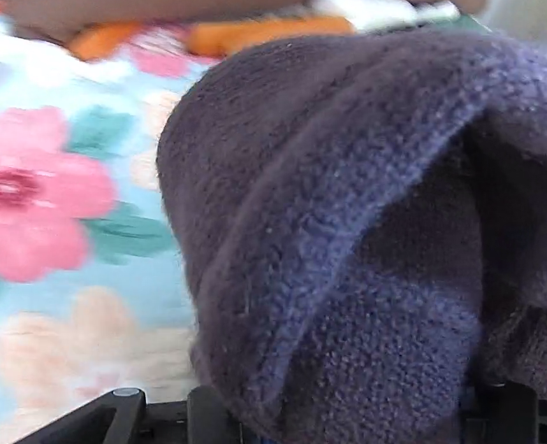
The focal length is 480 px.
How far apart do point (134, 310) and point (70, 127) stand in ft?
0.611

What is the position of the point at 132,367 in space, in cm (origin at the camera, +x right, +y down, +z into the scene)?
(-8.0, 7.8, 24.6)

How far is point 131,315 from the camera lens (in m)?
0.272

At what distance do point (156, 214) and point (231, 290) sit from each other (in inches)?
10.97

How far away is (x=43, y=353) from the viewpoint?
236mm

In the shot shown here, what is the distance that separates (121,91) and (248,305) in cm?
39.3

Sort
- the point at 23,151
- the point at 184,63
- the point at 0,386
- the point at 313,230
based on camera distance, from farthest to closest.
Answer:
the point at 184,63 → the point at 23,151 → the point at 0,386 → the point at 313,230

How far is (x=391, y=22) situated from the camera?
1.871 ft

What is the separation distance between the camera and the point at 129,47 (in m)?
0.467

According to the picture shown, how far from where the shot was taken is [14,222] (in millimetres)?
295

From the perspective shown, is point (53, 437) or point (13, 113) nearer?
point (53, 437)

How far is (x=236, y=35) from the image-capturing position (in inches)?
19.29

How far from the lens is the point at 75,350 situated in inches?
9.59

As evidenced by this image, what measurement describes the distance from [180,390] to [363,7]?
490 mm

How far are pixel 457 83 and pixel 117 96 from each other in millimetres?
398

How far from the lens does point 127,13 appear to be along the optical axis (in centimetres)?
47.0

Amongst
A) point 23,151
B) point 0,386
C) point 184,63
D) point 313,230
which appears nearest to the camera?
point 313,230

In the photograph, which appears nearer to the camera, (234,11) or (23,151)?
(23,151)

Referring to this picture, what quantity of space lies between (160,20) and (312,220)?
1.719ft

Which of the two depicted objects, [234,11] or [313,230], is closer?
[313,230]

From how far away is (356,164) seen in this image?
6.6cm

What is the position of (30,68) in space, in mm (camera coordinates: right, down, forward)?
(-229, -141, 385)

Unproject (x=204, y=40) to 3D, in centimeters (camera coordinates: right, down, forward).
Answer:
(-8.0, -19.7, 49.2)
